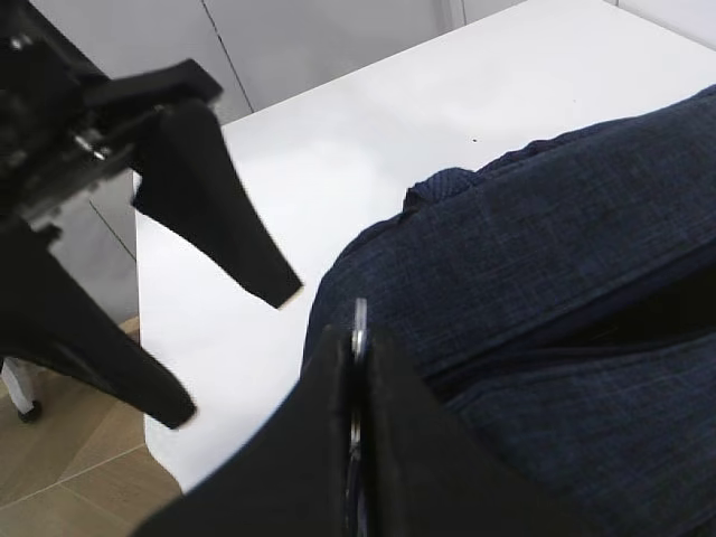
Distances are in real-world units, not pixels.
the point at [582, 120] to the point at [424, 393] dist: 50.4 centimetres.
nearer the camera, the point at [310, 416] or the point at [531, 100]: The point at [310, 416].
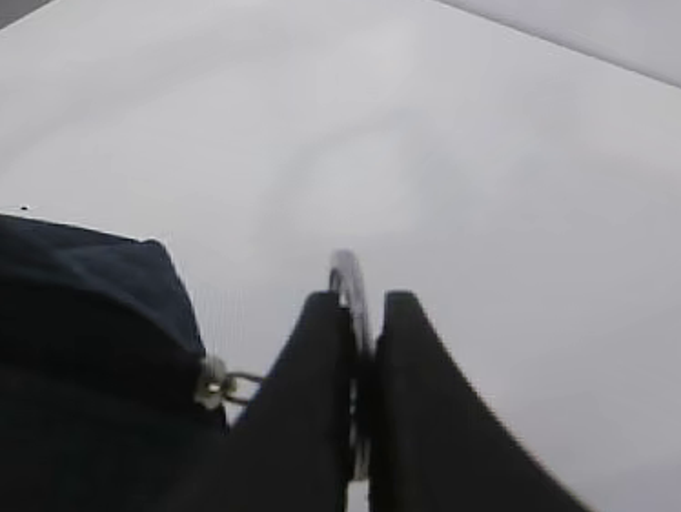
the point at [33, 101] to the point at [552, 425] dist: 39.9 centimetres.
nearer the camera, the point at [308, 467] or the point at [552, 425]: The point at [308, 467].
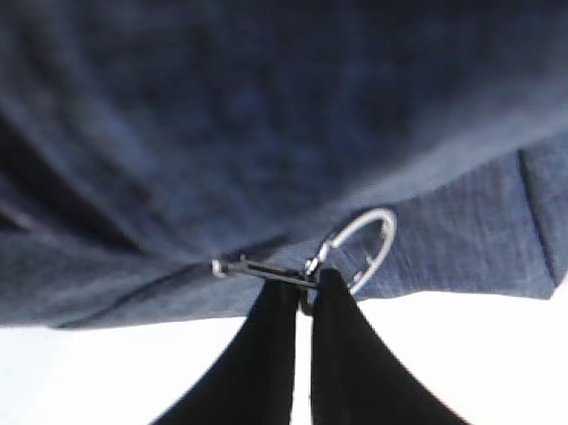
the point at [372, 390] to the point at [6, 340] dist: 21.4 centimetres.
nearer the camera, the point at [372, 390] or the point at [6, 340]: The point at [372, 390].
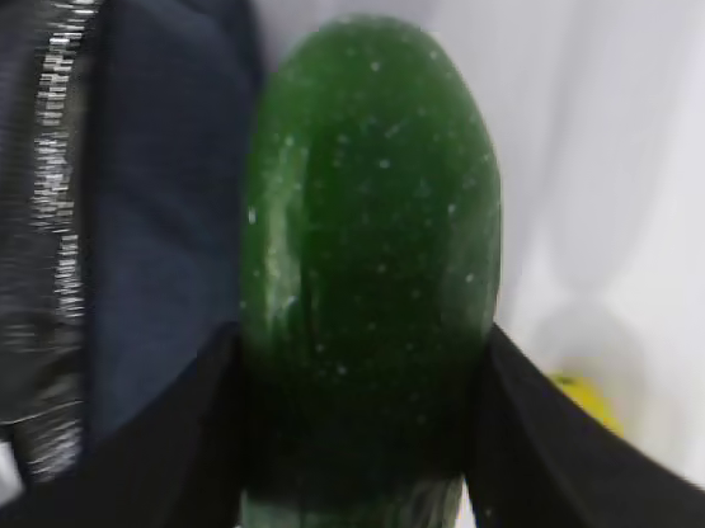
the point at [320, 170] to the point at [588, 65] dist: 16.7 centimetres.
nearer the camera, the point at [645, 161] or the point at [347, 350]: The point at [347, 350].
